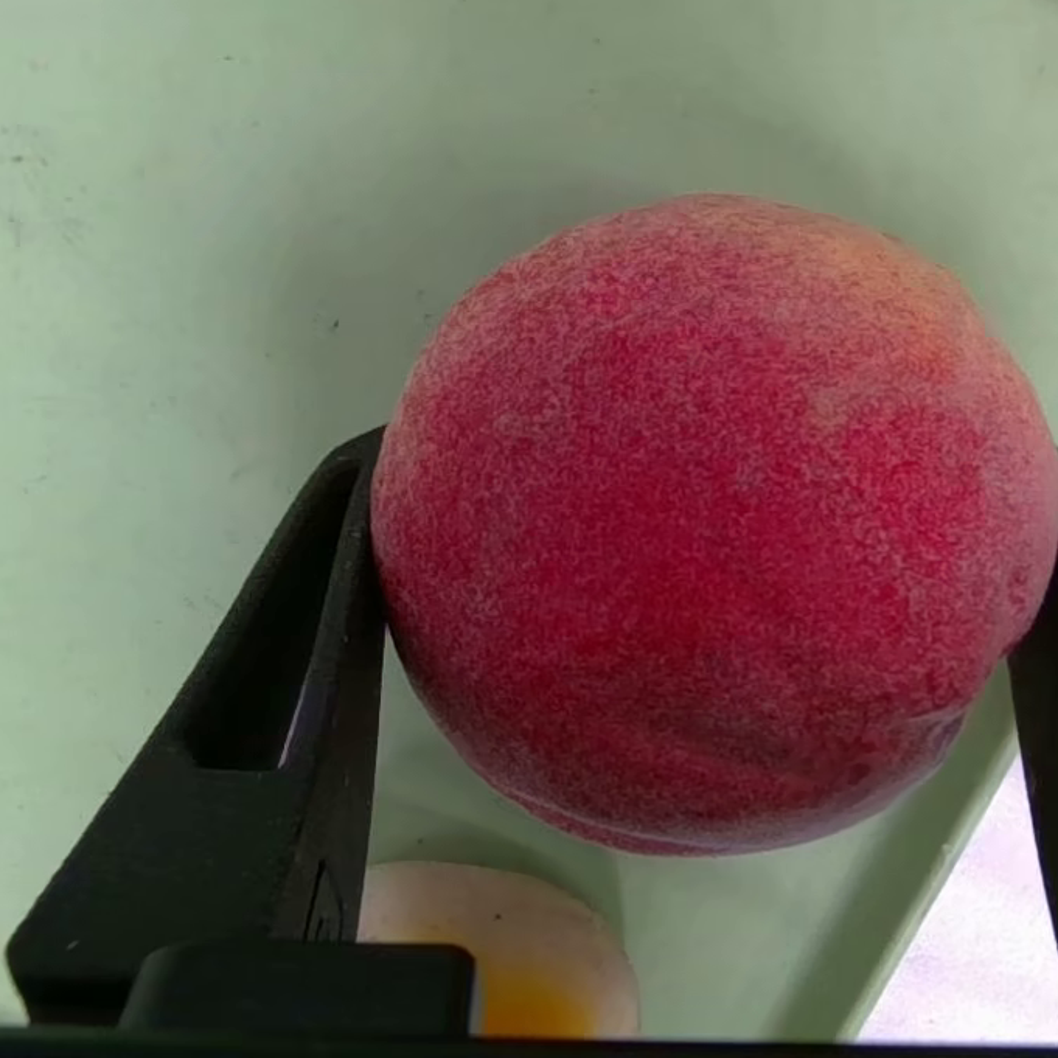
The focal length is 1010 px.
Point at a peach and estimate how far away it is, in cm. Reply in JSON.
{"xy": [721, 473], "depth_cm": 8.3}
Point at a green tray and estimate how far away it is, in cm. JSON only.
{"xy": [66, 201], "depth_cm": 15.1}
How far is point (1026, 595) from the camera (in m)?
0.088
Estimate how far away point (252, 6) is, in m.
0.144
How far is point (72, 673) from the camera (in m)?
0.165
